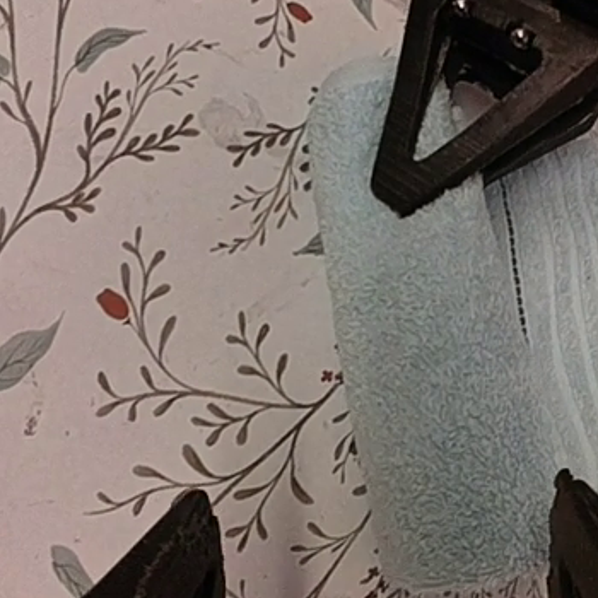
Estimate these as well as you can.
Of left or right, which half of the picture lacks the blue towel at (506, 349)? Left
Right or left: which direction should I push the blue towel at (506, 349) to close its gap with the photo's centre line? Left
